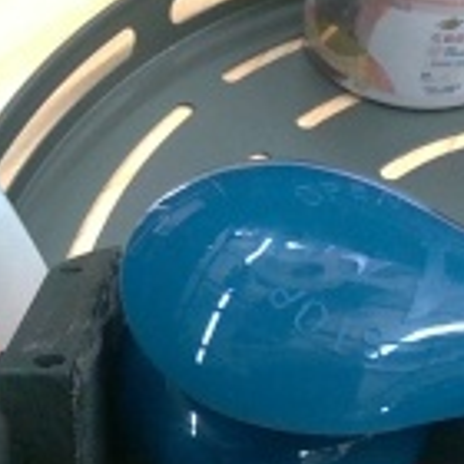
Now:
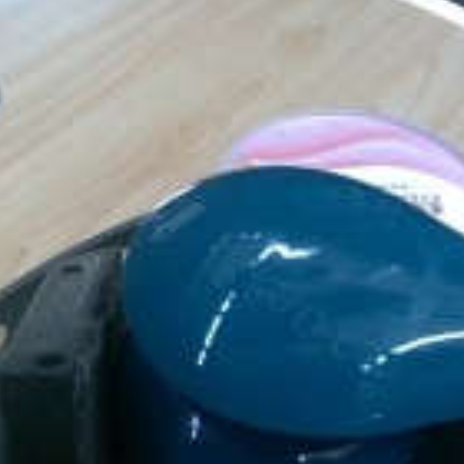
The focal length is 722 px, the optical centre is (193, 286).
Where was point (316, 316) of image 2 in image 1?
moved
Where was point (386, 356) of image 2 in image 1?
moved
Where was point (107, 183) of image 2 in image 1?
out of view
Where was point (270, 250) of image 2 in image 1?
moved
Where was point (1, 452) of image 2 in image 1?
on the gripper
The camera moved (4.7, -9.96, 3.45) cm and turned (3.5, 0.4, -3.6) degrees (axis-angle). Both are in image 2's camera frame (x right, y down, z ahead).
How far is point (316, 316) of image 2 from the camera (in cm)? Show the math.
Same point in image 1: it moved, so can't triangulate
Depth ≈ 7.6 cm
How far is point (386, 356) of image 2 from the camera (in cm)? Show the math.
Same point in image 1: it moved, so can't triangulate
Depth ≈ 7.4 cm
